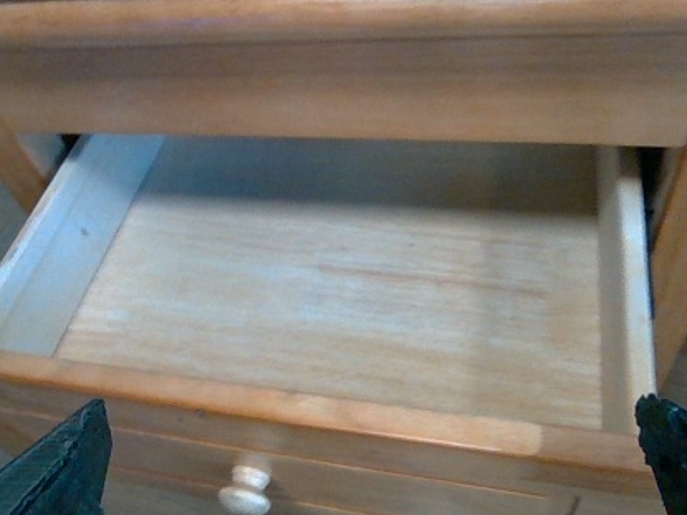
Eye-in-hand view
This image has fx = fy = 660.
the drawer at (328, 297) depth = 42 centimeters.
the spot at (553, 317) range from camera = 39 centimeters.
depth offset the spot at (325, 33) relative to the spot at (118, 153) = -20 centimeters.
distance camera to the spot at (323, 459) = 28 centimeters.
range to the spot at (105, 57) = 33 centimeters.
